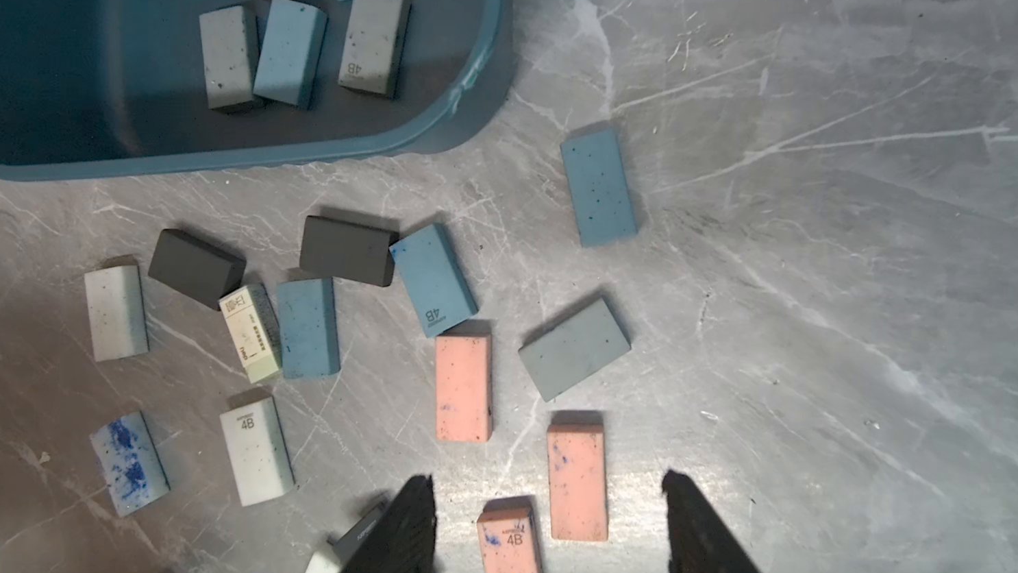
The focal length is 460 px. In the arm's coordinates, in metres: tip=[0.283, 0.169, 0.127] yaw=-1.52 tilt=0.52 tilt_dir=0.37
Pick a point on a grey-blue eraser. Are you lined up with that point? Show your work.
Grey-blue eraser: at (585, 343)
Going straight down, the gripper lands at: (596, 371)
Error right in the picture ≈ -0.005 m
Error up in the picture ≈ 0.011 m
Picture right, in the arm's axes = (cos(yaw), sin(yaw)) = (cos(-1.52), sin(-1.52)) = (0.051, -0.999)
Picture up, in the arm's axes = (-sin(yaw), cos(yaw)) = (0.999, 0.051)
Move = error right * picture right + error up * picture up = -0.005 * (0.051, -0.999) + 0.011 * (0.999, 0.051) = (0.011, 0.006) m
Target = tip + move = (0.283, 0.169) + (0.011, 0.006) = (0.294, 0.175) m
Length of the move = sqrt(0.011^2 + 0.006^2) = 0.013 m
Lined up (within 0.02 m)? 0.013 < 0.02, so yes
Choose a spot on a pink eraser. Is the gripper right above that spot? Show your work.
Pink eraser: at (462, 352)
Going straight down, the gripper lands at: (596, 371)
Error right in the picture ≈ -0.061 m
Error up in the picture ≈ 0.005 m
Picture right, in the arm's axes = (cos(yaw), sin(yaw)) = (cos(-1.52), sin(-1.52)) = (0.051, -0.999)
Picture up, in the arm's axes = (-sin(yaw), cos(yaw)) = (0.999, 0.051)
Move = error right * picture right + error up * picture up = -0.061 * (0.051, -0.999) + 0.005 * (0.999, 0.051) = (0.002, 0.061) m
Target = tip + move = (0.283, 0.169) + (0.002, 0.061) = (0.285, 0.230) m
Length of the move = sqrt(0.002^2 + 0.061^2) = 0.061 m
Lined up (within 0.02 m)? 0.061 >= 0.02, so no
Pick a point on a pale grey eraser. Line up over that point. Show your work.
Pale grey eraser: at (375, 32)
Going straight down, the gripper lands at: (596, 371)
Error right in the picture ≈ -0.102 m
Error up in the picture ≈ 0.142 m
Picture right, in the arm's axes = (cos(yaw), sin(yaw)) = (cos(-1.52), sin(-1.52)) = (0.051, -0.999)
Picture up, in the arm's axes = (-sin(yaw), cos(yaw)) = (0.999, 0.051)
Move = error right * picture right + error up * picture up = -0.102 * (0.051, -0.999) + 0.142 * (0.999, 0.051) = (0.137, 0.109) m
Target = tip + move = (0.283, 0.169) + (0.137, 0.109) = (0.420, 0.278) m
Length of the move = sqrt(0.137^2 + 0.109^2) = 0.175 m
Lined up before moving (within 0.02 m)? 0.175 >= 0.02, so no
